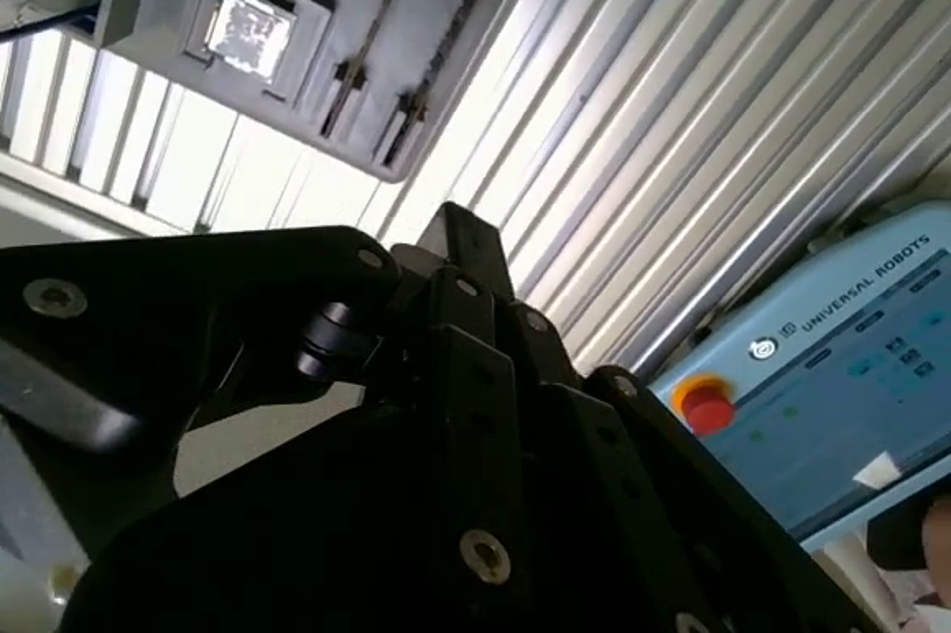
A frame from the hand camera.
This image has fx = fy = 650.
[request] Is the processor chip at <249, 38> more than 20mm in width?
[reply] Yep
